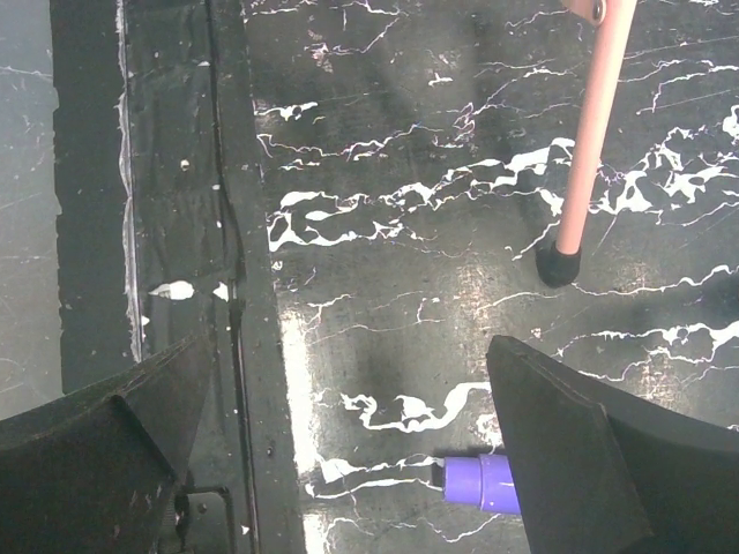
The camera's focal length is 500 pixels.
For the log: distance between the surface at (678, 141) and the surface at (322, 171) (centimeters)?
Around 23.6 centimeters, point to point.

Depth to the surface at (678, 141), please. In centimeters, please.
It's roughly 33.4 centimeters from the lens.

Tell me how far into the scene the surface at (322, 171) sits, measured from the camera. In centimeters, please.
Roughly 34.3 centimeters.

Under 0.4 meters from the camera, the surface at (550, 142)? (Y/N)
Y

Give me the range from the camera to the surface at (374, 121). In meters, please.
0.347 meters, roughly.

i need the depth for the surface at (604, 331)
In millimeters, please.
Roughly 316 millimeters from the viewpoint.

